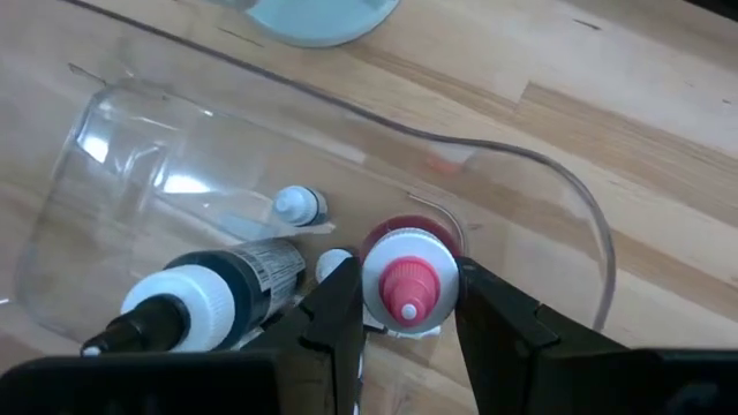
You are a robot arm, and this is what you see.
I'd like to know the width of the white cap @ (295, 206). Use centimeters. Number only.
2.1
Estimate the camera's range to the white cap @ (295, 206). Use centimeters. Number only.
17.1
